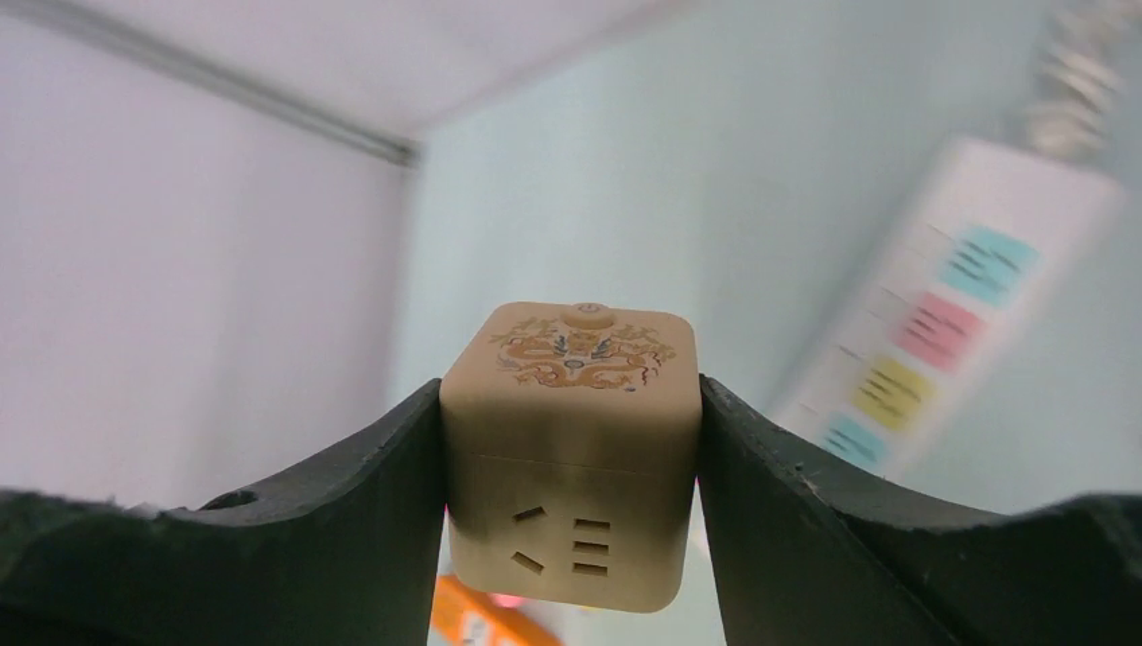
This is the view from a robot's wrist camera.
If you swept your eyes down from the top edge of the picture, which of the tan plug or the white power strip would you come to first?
The white power strip.
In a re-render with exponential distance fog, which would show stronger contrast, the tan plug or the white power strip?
The tan plug.
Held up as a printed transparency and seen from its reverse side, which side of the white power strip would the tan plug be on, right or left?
Right.
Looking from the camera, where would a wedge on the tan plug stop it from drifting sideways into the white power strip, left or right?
Right.
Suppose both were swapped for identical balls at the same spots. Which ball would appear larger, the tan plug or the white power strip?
The tan plug.
